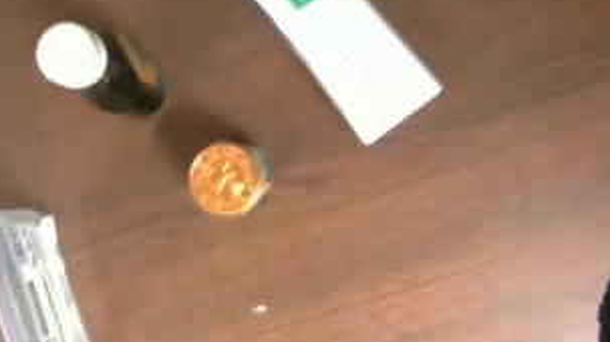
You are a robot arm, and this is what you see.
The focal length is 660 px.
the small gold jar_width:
4.7 cm
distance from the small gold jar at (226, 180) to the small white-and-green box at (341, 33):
11.0 cm
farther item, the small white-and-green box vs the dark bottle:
the small white-and-green box
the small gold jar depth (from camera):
36.4 cm
